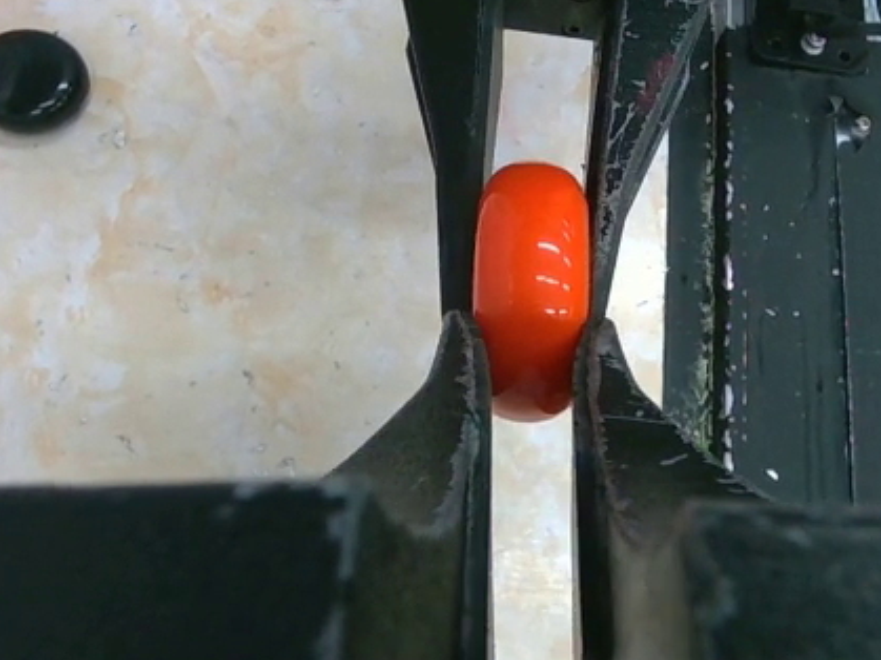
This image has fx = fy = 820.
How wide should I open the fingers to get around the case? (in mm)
20 millimeters
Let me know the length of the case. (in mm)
45 millimeters
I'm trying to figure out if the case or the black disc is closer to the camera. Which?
The case
